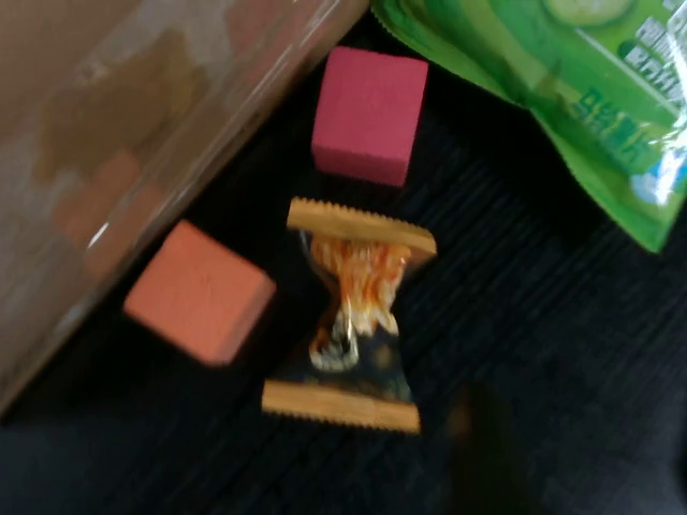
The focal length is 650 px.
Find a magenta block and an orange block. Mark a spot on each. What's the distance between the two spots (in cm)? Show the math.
Magenta block: pixel (370, 114), depth: about 23.3 cm
Orange block: pixel (199, 291), depth: about 22.0 cm
Gap across the image: about 8.6 cm
Depth gap = 23.3 - 22.0 = 1.3 cm
Distance = sqrt(gap across the image^2 + depth gap^2) = sqrt(8.6^2 + 1.3^2) = 8.7 cm
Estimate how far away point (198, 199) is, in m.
0.265
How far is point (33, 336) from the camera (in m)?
0.219
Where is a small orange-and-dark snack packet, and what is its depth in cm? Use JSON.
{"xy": [351, 315], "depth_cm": 21.7}
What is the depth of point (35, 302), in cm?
20.3
